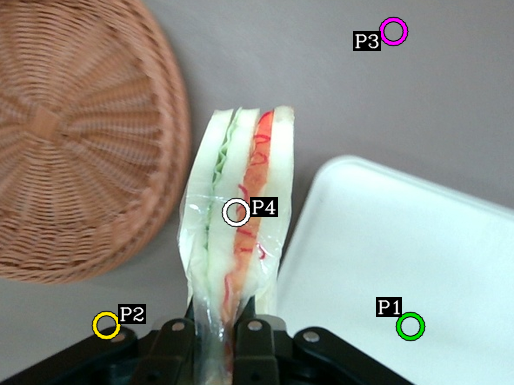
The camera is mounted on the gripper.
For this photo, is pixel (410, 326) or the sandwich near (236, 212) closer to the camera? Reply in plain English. Looks like the sandwich near (236, 212).
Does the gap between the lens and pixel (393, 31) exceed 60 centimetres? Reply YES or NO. NO
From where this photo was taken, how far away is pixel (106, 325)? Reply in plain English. Around 38.1 centimetres.
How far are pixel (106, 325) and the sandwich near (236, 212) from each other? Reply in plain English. Around 32.3 centimetres.
